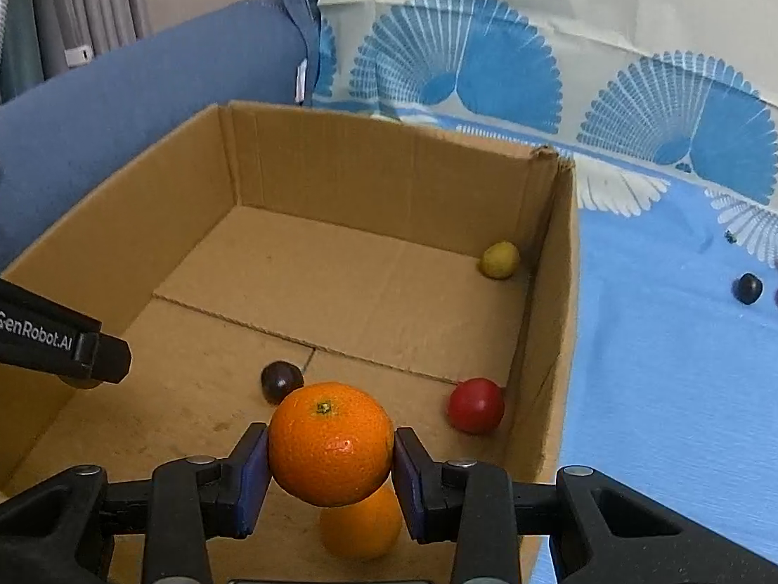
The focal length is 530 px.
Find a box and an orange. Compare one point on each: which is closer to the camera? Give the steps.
Box: pixel (324, 243), depth: about 42.2 cm
Orange: pixel (328, 433), depth: about 12.4 cm
Depths: 12.4 < 42.2
Answer: orange
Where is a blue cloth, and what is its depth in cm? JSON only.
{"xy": [82, 125], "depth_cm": 36.0}
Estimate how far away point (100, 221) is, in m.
0.31
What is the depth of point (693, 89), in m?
0.47
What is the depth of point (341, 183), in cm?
41.0
